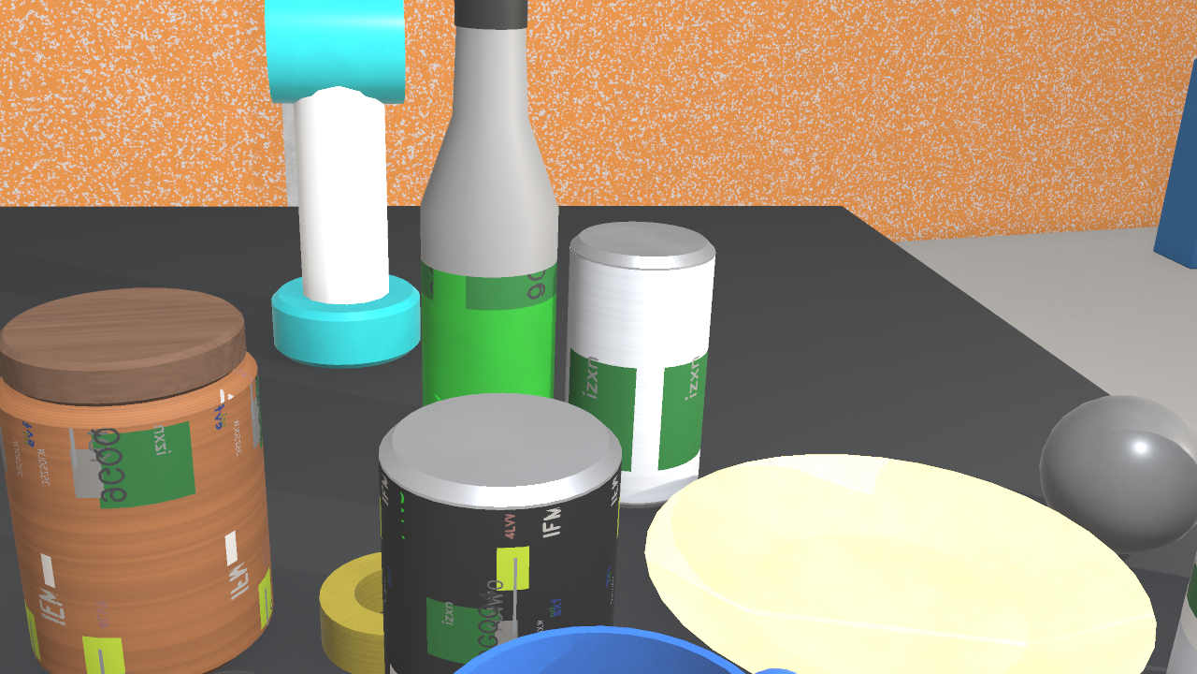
How far does the camera sit from the ball seen at (1123,472)?
A: 33.5 centimeters
B: 48.4 centimeters
-> B
How far would I have to move to get from the can seen at (641,347) to the ball seen at (1123,472) in a straight line?
A: 20.8 centimeters
B: 9.6 centimeters
-> A
Not the pixel distance, the real one: how far is the plate seen at (891,573) from the jar seen at (136,481)?
A: 53.8 centimeters
B: 30.1 centimeters
-> B
Find the distance between pixel (40,593) and pixel (863,228).
A: 159.9 centimeters
B: 79.4 centimeters
-> B
Estimate, in the real 3D scene, the distance from pixel (1116,654) to pixel (848,440).
A: 10.6 centimeters
B: 21.8 centimeters
C: 5.1 centimeters
-> B
Which is nearest the camera out of the jar seen at (136,481) and the plate seen at (891,573)?
A: the jar
B: the plate
-> A
If I'm looking through this camera, how far away is the can seen at (641,347)?
A: 29.9 centimeters
B: 50.8 centimeters
-> B
Where along the depth axis is pixel (1093,300), counting from the camera?
A: 300.9 centimeters
B: 161.8 centimeters
C: 87.0 centimeters
-> A
